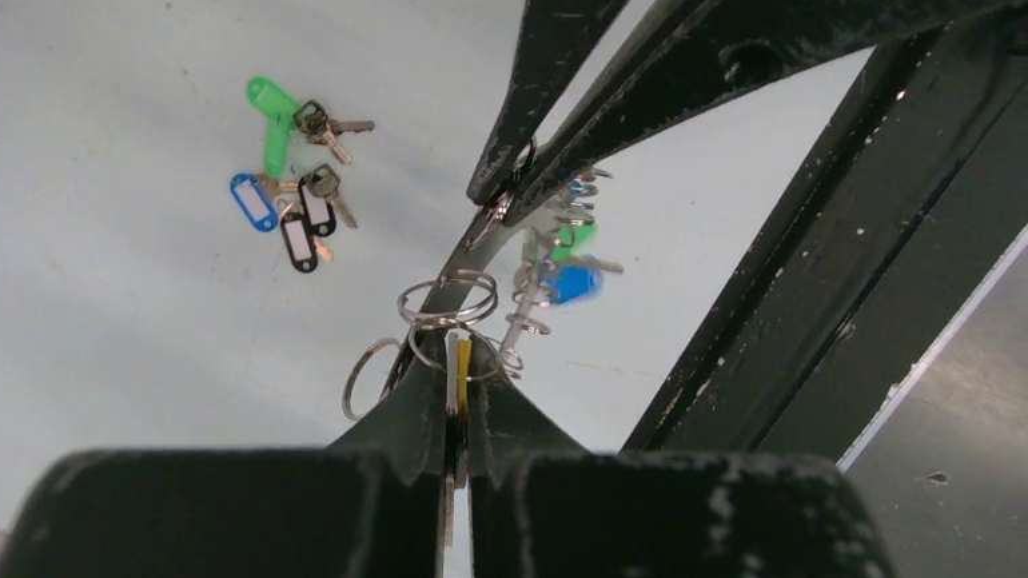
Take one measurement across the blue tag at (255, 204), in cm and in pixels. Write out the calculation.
Physical size ≈ 4.9 cm
Edges: (236, 175), (272, 229)
Apparent size = √((272 - 236)² + (229 - 175)²) = 65 px
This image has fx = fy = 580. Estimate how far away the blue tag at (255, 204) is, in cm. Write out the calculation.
Distance = focal length · physical size / apparent size = 580 · 4.9 / 65 = 43.7 cm
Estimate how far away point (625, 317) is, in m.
0.433
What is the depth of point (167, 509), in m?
0.033
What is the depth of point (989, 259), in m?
0.386
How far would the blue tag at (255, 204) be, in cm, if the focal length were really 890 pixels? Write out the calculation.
Distance = focal length · physical size / apparent size = 890 · 4.9 / 65 = 67.1 cm
